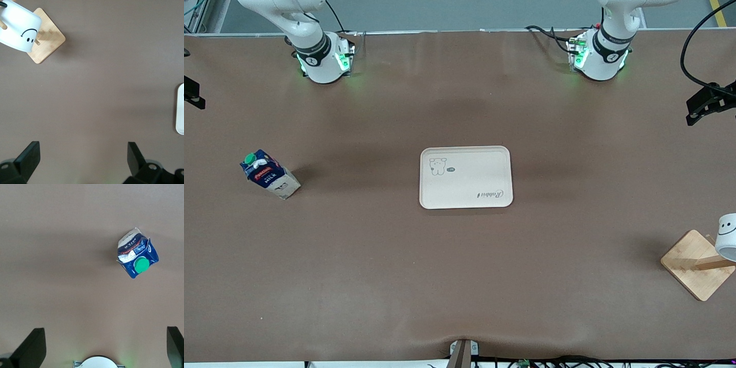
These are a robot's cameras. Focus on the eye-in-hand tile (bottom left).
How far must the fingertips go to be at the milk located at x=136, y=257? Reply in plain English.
Distance from the claw tips to the milk located at x=136, y=257 is estimated at 11 in.
